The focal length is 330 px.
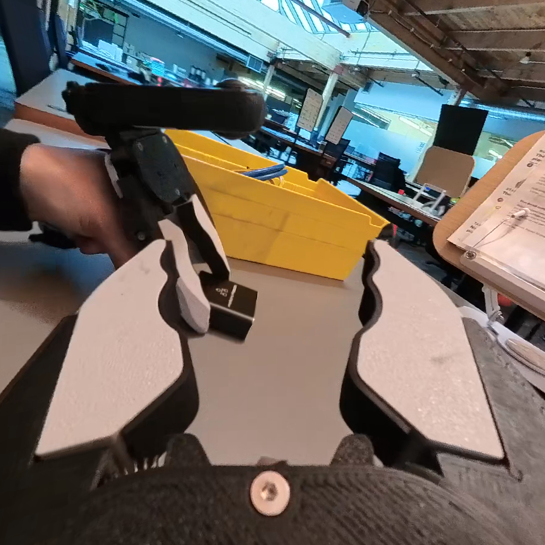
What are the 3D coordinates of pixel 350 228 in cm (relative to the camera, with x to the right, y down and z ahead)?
(10.0, -5.8, 42.5)

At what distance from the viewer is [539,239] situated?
400mm

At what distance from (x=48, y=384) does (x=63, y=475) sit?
2.1 cm

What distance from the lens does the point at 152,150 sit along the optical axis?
22.7cm

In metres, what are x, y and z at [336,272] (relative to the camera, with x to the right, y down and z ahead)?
(0.090, -0.002, 0.468)

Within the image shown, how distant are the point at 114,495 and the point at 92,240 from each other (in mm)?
223

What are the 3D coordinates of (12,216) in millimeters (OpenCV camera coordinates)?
(-183, -41, 232)

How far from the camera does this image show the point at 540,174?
43.5 centimetres

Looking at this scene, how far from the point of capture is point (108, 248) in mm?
230

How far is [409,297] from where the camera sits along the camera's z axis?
3.75 inches

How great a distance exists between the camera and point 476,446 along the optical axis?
0.202ft

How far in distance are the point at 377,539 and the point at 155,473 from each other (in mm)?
34

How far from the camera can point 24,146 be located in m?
0.220

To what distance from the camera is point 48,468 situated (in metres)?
0.058

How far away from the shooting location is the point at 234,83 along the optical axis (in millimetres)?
200
